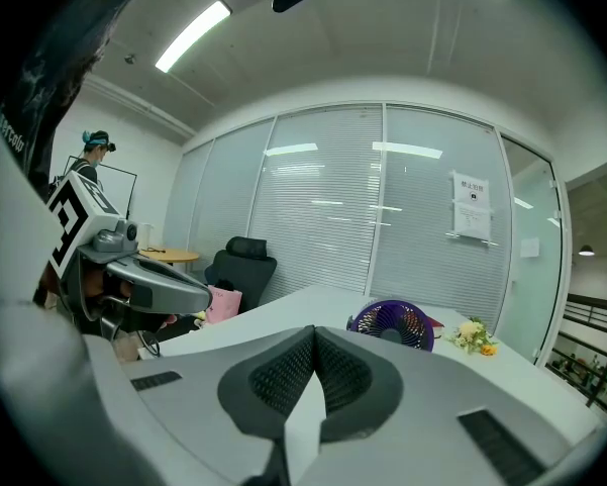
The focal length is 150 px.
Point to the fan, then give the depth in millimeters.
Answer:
(394, 322), 231 millimeters

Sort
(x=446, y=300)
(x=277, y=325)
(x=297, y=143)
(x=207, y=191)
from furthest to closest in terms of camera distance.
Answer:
(x=207, y=191) → (x=297, y=143) → (x=446, y=300) → (x=277, y=325)

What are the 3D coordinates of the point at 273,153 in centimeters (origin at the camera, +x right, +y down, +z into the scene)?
(-30.9, -90.0, 141.1)

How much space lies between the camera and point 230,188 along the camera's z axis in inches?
62.36

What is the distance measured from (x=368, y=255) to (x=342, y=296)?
340 millimetres

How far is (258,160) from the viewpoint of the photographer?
58.09 inches

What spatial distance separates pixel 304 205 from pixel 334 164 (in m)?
0.42

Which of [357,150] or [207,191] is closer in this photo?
[357,150]

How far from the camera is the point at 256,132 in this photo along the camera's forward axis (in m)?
1.57

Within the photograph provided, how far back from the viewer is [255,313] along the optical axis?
49.5 centimetres

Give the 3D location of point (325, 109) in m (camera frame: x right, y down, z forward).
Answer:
(0.201, -1.334, 1.253)

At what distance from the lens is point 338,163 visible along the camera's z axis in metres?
1.14

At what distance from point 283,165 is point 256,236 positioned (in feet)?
2.33

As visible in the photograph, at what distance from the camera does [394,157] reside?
97.7 cm

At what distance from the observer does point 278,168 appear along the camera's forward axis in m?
1.36

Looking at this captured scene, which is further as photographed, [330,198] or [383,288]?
[330,198]

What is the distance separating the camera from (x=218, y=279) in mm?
1006

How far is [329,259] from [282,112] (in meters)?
1.67
